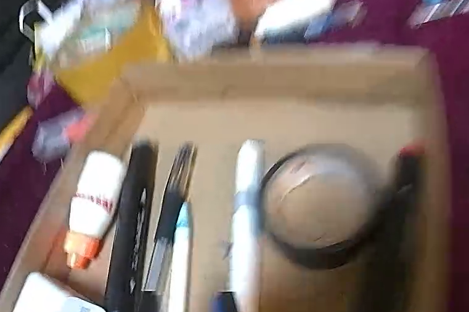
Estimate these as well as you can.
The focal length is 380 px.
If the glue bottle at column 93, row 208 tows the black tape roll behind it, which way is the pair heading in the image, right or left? left
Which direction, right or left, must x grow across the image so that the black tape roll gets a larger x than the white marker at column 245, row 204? right
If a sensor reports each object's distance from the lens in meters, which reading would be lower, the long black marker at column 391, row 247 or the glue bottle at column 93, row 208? the long black marker
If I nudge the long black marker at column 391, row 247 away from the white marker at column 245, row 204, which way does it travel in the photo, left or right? right
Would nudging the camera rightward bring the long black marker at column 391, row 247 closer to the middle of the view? yes
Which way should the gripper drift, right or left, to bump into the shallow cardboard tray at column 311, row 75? right
